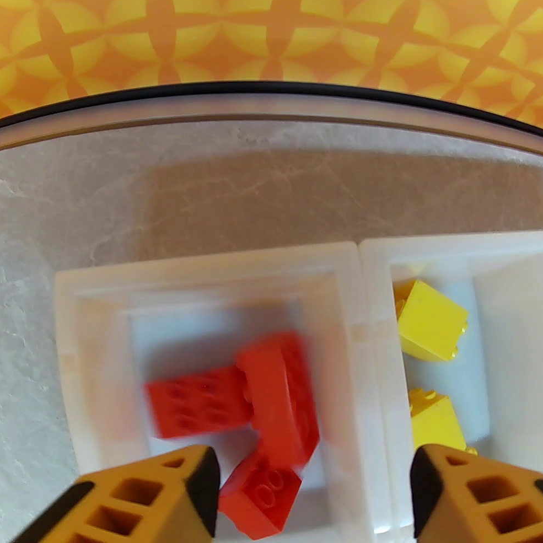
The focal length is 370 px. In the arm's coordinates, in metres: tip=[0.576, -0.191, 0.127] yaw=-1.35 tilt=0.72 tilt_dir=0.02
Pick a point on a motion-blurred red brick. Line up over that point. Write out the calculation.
Motion-blurred red brick: pixel (279, 398)
Spot straight below the gripper: (259, 408)
Gap right in the image ≈ 0.009 m
Gap up in the image ≈ 0.005 m
Image right, in the arm's axes = (cos(yaw), sin(yaw)) = (cos(-1.35), sin(-1.35)) = (0.219, -0.976)
Image up, in the arm's axes = (-sin(yaw), cos(yaw)) = (0.976, 0.219)
Move = gap right * image right + gap up * image up = 0.009 * (0.219, -0.976) + 0.005 * (0.976, 0.219) = (0.007, -0.008) m
New position = tip + move = (0.576, -0.191) + (0.007, -0.008) = (0.583, -0.199) m
Distance to move = sqrt(0.007^2 + (-0.008)^2) = 0.011 m
Already lined up (within 0.02 m)? 0.011 < 0.02, so yes
